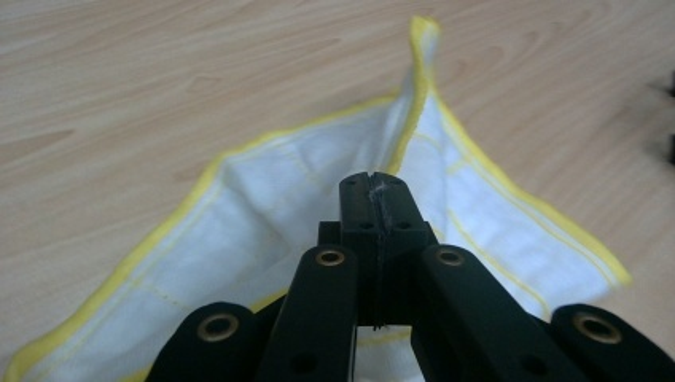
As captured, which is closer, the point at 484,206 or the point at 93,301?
the point at 93,301

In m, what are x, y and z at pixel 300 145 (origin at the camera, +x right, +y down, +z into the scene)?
(-0.021, -0.026, 0.196)

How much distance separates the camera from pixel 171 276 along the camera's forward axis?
150 millimetres

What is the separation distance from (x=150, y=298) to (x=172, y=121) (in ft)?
0.33

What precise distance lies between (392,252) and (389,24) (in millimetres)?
243

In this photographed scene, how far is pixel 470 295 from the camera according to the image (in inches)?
2.38

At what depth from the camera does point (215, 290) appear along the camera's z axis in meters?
0.15

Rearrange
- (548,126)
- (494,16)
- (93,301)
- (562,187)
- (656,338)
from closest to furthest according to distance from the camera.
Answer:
(93,301)
(656,338)
(562,187)
(548,126)
(494,16)

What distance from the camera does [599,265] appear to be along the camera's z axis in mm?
185

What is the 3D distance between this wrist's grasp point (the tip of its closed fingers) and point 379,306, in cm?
4.1

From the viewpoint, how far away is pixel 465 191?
7.58 inches

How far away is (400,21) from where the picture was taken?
0.899 ft

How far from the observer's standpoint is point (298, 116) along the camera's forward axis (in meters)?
0.21

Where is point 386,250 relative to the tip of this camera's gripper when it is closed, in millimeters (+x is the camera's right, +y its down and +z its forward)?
(1, 11, -34)

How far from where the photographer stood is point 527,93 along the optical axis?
25.1cm

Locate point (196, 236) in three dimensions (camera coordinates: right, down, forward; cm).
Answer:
(-6.6, 2.1, 16.2)

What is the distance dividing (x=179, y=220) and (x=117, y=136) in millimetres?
65

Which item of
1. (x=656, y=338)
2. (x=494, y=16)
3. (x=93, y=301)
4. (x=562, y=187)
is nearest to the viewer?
(x=93, y=301)

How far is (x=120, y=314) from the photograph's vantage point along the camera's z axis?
141mm

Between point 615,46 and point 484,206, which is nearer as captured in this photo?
point 484,206

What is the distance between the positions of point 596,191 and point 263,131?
20.7 cm

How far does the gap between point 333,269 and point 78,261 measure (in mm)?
141

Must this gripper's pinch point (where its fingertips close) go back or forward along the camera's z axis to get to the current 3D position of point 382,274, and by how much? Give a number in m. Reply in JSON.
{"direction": "back", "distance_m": 0.033}

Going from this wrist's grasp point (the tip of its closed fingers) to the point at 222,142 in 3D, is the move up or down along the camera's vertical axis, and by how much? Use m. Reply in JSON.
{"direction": "up", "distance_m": 0.029}

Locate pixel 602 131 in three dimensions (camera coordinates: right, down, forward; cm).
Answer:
(18.8, -4.3, 24.3)

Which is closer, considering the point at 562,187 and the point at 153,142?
the point at 153,142
